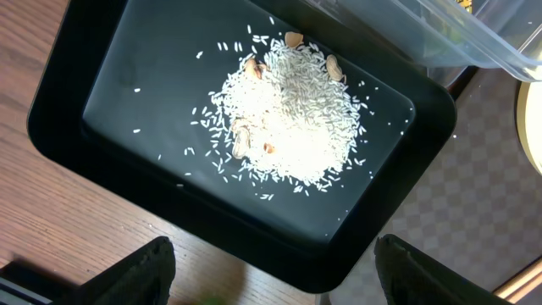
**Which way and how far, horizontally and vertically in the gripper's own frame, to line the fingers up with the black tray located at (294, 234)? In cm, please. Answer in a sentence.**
Aligning the claw with the black tray located at (294, 234) in the gripper frame takes 2 cm right and 11 cm down.

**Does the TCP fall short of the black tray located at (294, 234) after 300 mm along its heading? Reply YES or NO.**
NO

